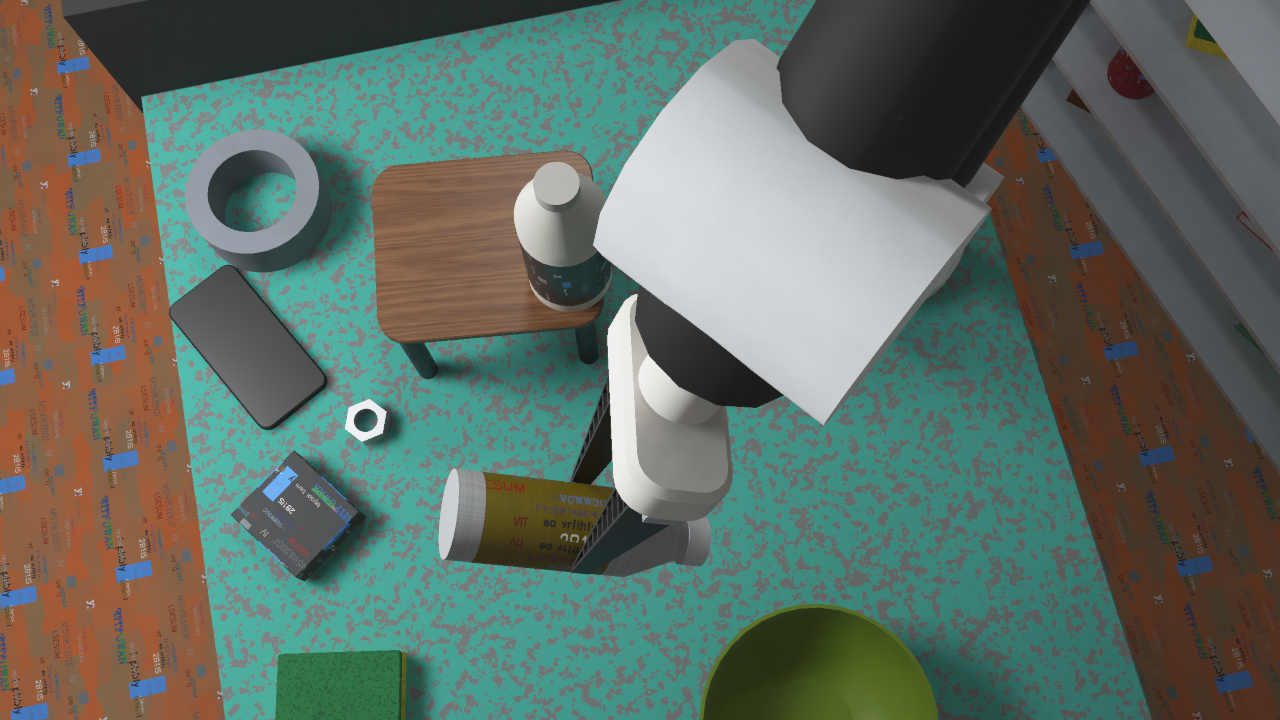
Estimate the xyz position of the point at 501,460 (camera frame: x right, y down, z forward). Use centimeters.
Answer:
(-11.7, 8.5, 108.3)

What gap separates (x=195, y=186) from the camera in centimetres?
109.8

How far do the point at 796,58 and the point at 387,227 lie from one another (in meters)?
0.578

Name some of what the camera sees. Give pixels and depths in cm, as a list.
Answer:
- box (298,516): 104.1 cm

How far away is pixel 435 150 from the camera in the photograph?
1160 millimetres

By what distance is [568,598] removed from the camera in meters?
1.052

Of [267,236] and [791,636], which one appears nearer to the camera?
[791,636]

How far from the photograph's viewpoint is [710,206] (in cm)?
46.6

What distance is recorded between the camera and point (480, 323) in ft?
3.200

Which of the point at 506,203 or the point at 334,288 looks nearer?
the point at 506,203

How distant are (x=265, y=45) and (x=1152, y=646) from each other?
1370 mm

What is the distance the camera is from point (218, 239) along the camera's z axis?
3.560 feet

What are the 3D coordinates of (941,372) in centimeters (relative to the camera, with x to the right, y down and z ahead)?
(26.0, 1.1, 110.4)

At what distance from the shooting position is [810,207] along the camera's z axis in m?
0.458

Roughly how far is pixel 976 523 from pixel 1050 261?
930 millimetres

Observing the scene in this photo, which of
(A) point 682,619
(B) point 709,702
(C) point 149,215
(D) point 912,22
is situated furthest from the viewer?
(C) point 149,215

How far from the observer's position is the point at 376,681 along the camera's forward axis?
1008 millimetres

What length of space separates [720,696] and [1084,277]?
113.5cm
